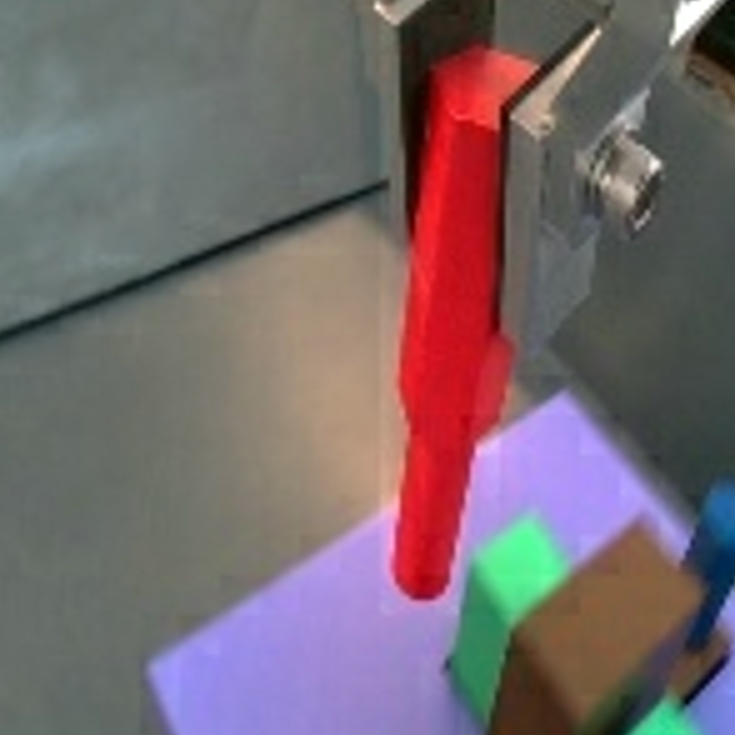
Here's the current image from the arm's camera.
From the camera, how far is the spot at pixel (477, 417)? It's about 171 mm away.
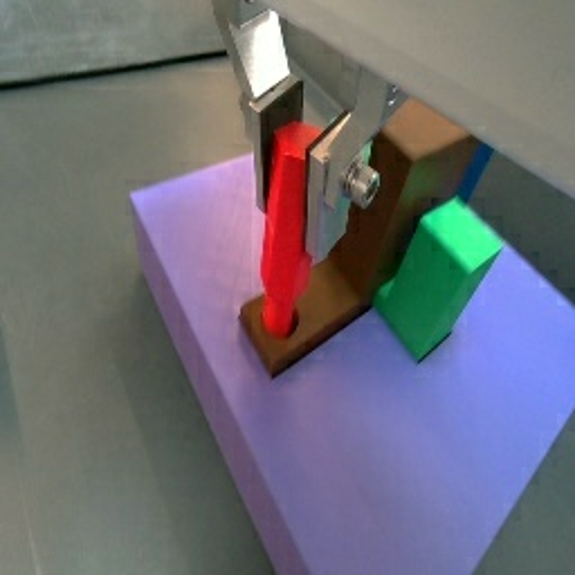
From the camera, how far is the spot at pixel (252, 403)? It's about 166 mm away.
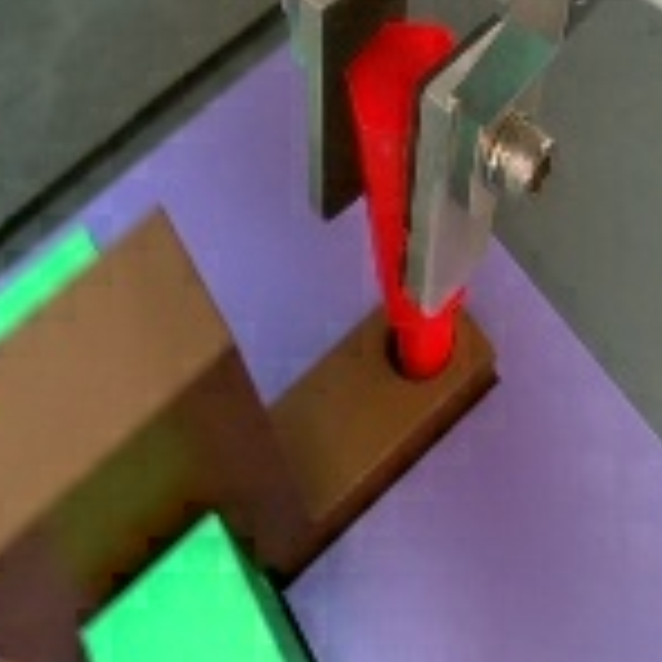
From the camera, how far is the spot at pixel (597, 149)? It's about 288 mm away.
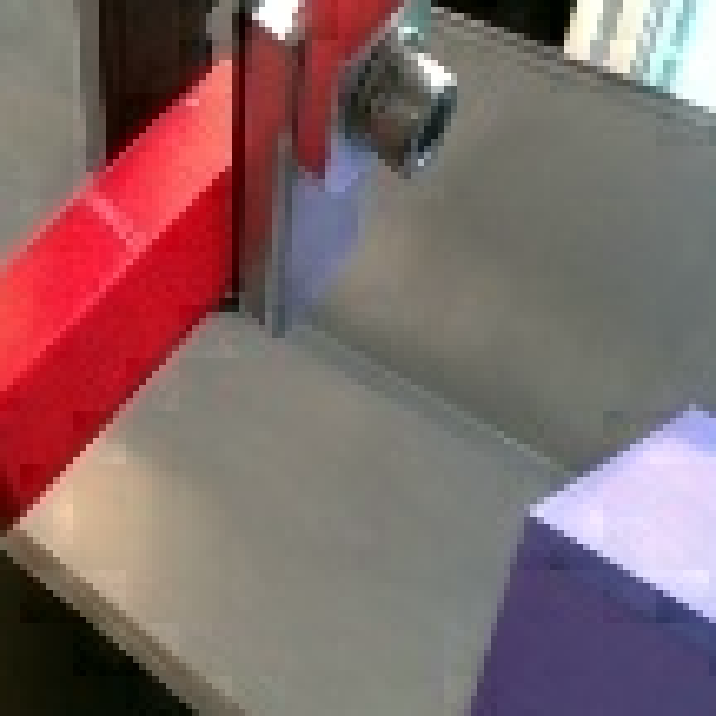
From the camera, how far is the spot at pixel (321, 43)? It's about 112 mm away.
